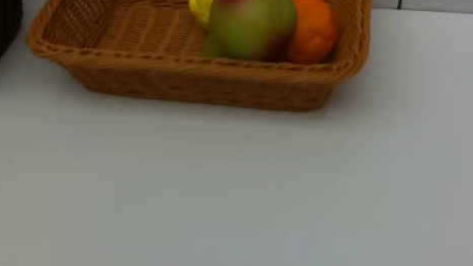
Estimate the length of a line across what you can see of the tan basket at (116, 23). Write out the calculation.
Actual span ≈ 30.1 cm
Opposite edges: (36, 17), (368, 35)
Apparent span = √((368 - 36)² + (35 - 17)²) = 332 px
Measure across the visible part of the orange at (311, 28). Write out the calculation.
Actual span ≈ 3.9 cm
Opposite edges: (296, 27), (337, 30)
Apparent span = √((337 - 296)² + (30 - 27)²) = 41 px
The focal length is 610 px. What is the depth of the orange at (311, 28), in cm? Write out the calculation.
Distance from the camera = focal length × actual span / apparent span = 610 × 3.9 / 41 = 58.0 cm
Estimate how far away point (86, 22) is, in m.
0.629
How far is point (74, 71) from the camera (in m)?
0.561
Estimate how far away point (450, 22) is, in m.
0.666
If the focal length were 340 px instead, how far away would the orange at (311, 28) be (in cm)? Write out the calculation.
Distance from the camera = focal length × actual span / apparent span = 340 × 3.9 / 41 = 32.3 cm
